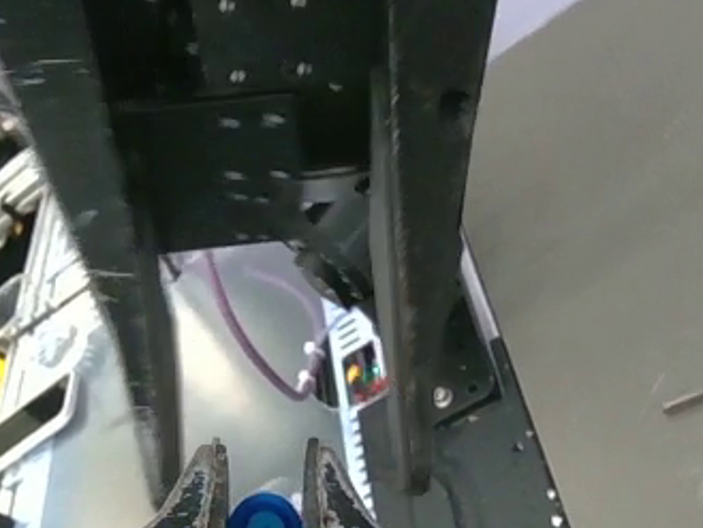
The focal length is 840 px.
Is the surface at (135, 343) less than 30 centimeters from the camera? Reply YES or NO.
YES
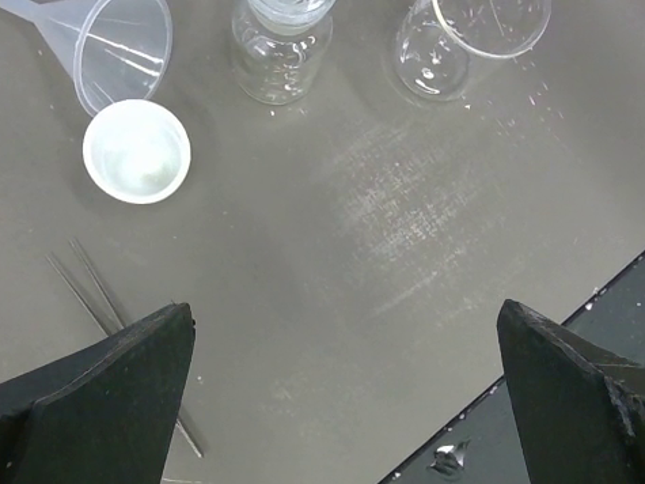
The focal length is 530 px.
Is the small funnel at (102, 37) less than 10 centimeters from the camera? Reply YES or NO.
NO
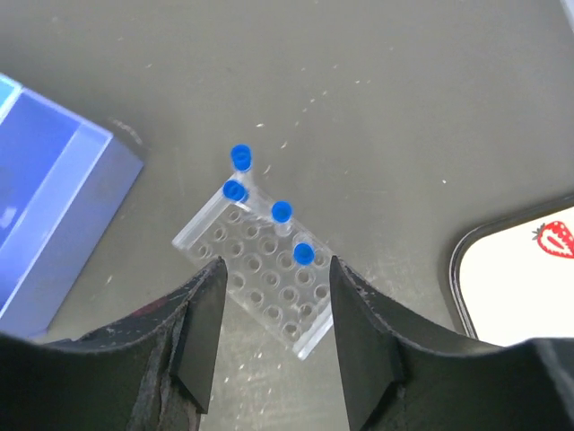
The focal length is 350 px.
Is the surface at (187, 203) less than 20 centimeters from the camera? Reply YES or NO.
NO
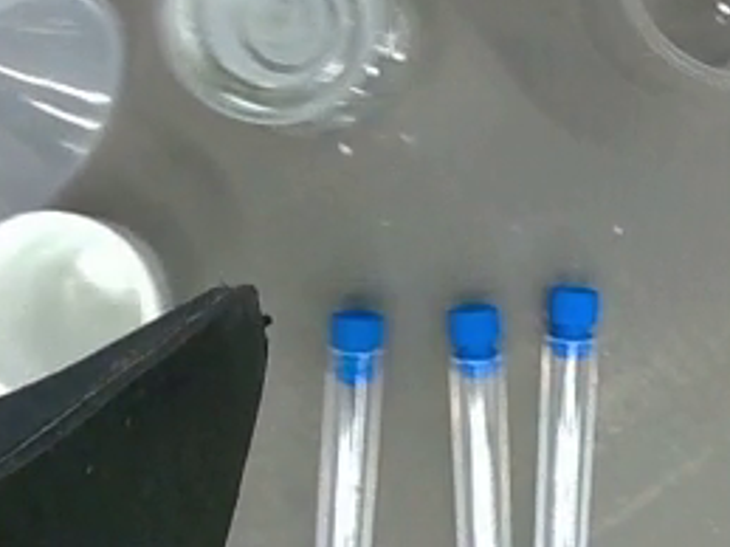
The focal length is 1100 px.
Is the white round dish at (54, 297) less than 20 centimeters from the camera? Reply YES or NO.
NO
